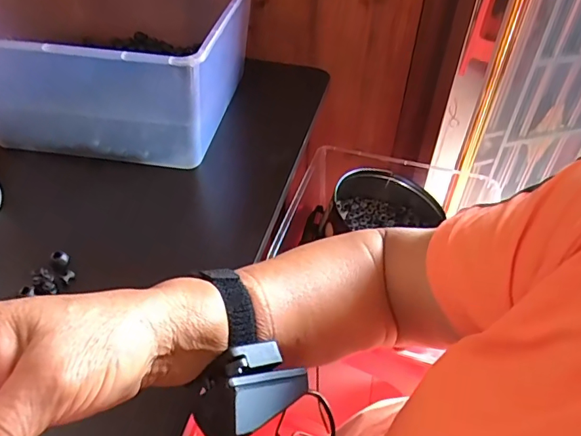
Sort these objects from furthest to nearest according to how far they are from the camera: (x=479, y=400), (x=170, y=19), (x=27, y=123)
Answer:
(x=170, y=19), (x=27, y=123), (x=479, y=400)

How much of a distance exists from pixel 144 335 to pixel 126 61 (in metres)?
0.293

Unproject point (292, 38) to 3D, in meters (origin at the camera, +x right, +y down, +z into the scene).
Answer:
(0.003, -0.302, 0.787)

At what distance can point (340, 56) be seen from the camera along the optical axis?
0.825 metres

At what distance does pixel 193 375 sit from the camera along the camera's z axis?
0.272 meters

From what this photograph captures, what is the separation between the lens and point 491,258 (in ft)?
0.853

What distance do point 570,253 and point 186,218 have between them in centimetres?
44.4

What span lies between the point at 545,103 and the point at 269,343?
76.5 cm

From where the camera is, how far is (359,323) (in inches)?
13.43

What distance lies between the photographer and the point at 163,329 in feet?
0.786

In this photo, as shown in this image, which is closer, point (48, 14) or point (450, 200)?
point (48, 14)

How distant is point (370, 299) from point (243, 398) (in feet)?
0.423

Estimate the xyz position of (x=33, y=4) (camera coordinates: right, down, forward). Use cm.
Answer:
(-33.3, -27.7, 60.4)

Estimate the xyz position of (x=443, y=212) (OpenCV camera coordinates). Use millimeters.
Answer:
(259, -11, 806)

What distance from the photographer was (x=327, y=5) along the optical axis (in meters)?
0.734

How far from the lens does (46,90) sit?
1.564 ft

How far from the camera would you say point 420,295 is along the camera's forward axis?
331 millimetres

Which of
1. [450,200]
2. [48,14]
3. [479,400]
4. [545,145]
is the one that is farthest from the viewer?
[545,145]

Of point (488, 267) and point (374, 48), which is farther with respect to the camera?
point (374, 48)

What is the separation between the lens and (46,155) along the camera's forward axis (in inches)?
21.72

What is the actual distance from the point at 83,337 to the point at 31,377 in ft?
0.079

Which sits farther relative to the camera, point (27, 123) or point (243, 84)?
point (243, 84)

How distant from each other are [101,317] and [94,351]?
0.055 feet
